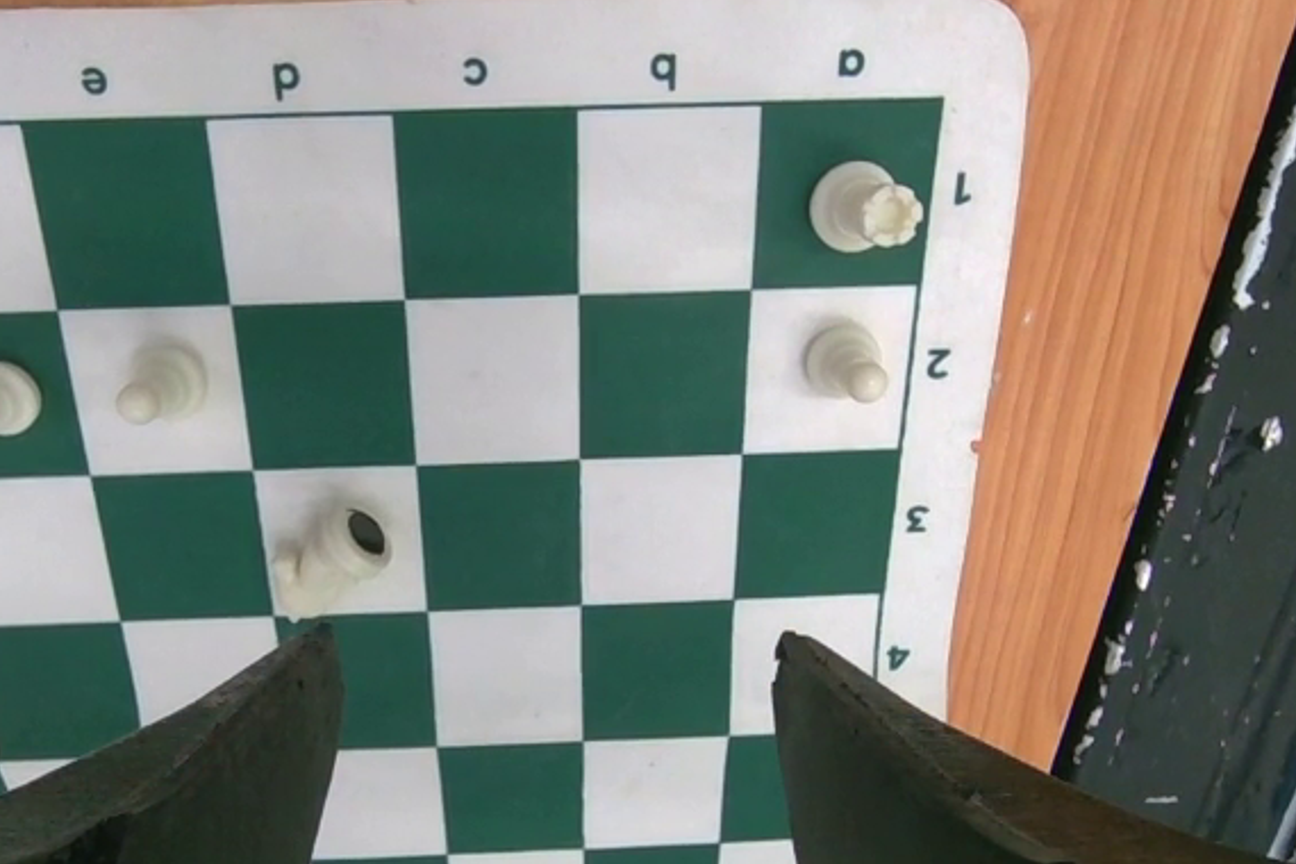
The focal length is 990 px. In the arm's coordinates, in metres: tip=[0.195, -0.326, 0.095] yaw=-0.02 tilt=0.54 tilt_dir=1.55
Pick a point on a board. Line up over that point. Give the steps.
Board: at (458, 219)
Spot straight below the gripper: (557, 488)
Offset right in the image ~ -0.021 m
Offset up in the image ~ 0.059 m
Image right, in the arm's axes = (cos(yaw), sin(yaw)) = (cos(-0.02), sin(-0.02)) = (1.000, -0.020)
Image up, in the arm's axes = (-sin(yaw), cos(yaw)) = (0.020, 1.000)
Move = offset right * image right + offset up * image up = -0.021 * (1.000, -0.020) + 0.059 * (0.020, 1.000) = (-0.020, 0.059) m
Target = tip + move = (0.195, -0.326) + (-0.020, 0.059) = (0.175, -0.267) m
Distance to move = sqrt((-0.020)**2 + 0.059**2) = 0.062 m
Already lined up (within 0.02 m)? 0.062 >= 0.02, so no
